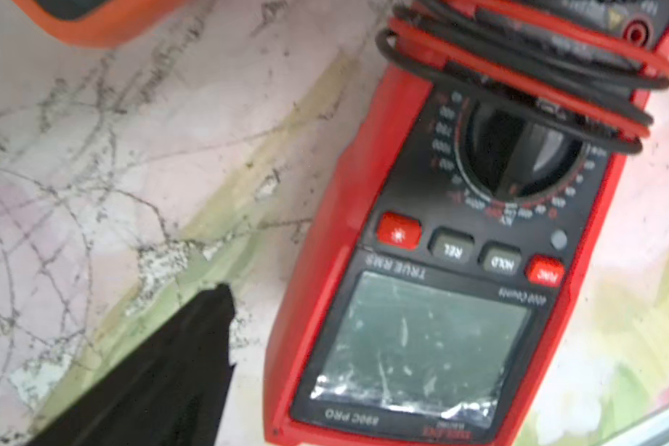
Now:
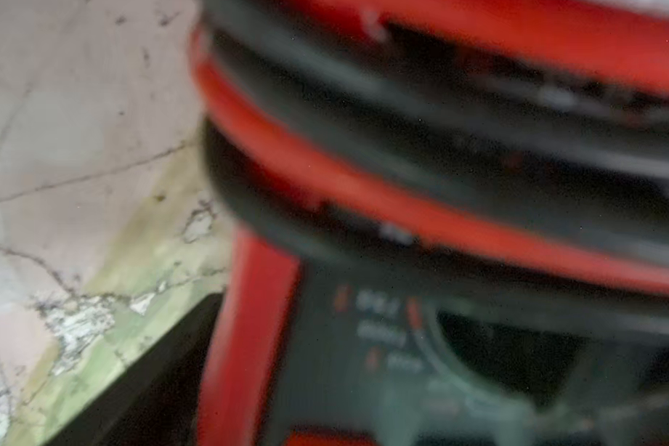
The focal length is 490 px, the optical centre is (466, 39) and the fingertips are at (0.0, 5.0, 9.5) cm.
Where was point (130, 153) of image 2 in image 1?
[241, 133]
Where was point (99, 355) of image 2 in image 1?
[165, 297]
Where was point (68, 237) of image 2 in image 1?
[182, 191]
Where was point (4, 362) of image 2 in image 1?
[93, 299]
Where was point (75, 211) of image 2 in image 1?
[194, 171]
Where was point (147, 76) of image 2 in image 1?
[267, 83]
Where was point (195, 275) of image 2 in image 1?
[254, 228]
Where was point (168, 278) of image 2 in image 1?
[235, 229]
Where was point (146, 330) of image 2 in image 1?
[206, 275]
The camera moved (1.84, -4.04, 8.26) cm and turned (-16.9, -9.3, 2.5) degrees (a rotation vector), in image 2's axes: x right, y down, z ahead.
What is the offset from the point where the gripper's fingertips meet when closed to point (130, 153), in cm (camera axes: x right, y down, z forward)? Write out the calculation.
Same point in image 1: (241, 133)
Lens distortion: small
With the camera's turn undone = (241, 133) rotated by (16.9, 9.3, -2.5) degrees = (335, -7)
Disparity in x = 335 - 130 = 205 px
Pixels from centre = 335 - 466 = -131 px
Depth = (focal length * move right - pixels from centre * move ahead) / disparity = (490 * 1.84 - (-131) * 8.26) / 205 = (901.6 - (-1082.06)) / 205 = 1983.66 / 205 = 9.7 cm
Right of the camera = (x - centre x) * depth / focal length = (130 - 466) * 9.7 / 490 = -6.7 cm
Down from the camera = (y - centre y) * depth / focal length = (153 - 39) * 9.7 / 490 = 2.3 cm
Offset = (right, down, depth) - fingertips = (-6.7, 2.3, 9.7) - (0.0, 5.0, 9.5) = (-6.7, -2.7, 0.2) cm
Between the fingers? no
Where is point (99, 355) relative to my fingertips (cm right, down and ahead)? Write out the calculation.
Same point in image 1: (165, 297)
Lens distortion: small
With the camera's turn undone = (165, 297) rotated by (16.9, 9.3, -2.5) degrees = (295, 130)
Disparity in y = 130 - 355 = -225 px
Pixels from centre = 130 - 39 = 91 px
Depth = (focal length * move down - pixels from centre * move ahead) / disparity = (490 * (-4.04) - 91 * 8.26) / (-225) = (-1979.6 - 751.66) / (-225) = -2731.26 / (-225) = 12.1 cm
Right of the camera ≈ -9.1 cm
Down from the camera ≈ 7.3 cm
Offset = (right, down, depth) - fingertips = (-9.1, 7.3, 12.1) - (0.0, 5.0, 9.5) = (-9.1, 2.3, 2.6) cm
Between the fingers? no
